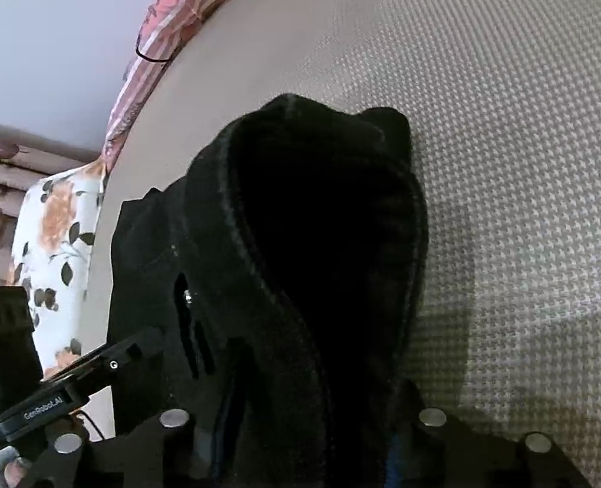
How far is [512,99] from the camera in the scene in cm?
10.0

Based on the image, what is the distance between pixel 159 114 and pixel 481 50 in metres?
0.456

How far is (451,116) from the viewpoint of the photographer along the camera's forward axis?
11.9 cm

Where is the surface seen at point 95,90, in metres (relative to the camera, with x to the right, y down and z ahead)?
(-0.552, -0.419, 0.803)

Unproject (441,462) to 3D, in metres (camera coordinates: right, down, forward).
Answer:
(0.030, 0.047, 0.063)

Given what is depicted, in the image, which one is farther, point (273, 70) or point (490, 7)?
point (273, 70)

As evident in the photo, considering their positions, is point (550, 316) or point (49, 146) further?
point (49, 146)

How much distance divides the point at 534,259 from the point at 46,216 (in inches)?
39.21

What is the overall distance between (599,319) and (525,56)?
9.0cm

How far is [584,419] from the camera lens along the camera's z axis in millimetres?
64

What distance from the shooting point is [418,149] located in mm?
128

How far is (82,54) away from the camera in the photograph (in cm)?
66.1

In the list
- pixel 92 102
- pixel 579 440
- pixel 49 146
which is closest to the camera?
pixel 579 440

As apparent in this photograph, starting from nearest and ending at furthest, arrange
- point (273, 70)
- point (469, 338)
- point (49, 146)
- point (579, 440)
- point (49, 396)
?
point (579, 440) < point (469, 338) < point (49, 396) < point (273, 70) < point (49, 146)

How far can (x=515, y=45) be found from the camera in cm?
10.0

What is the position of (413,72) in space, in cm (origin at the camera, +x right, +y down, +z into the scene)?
(4.8, -7.3, 13.6)

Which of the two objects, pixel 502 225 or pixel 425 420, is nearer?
pixel 425 420

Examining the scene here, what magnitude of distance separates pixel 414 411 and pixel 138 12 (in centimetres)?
78.8

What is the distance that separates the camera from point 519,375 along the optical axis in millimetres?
82

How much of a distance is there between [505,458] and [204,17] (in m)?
0.519

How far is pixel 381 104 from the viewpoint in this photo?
0.147 metres

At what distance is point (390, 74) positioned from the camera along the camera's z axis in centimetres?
14.7

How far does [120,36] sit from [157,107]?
13.14 inches
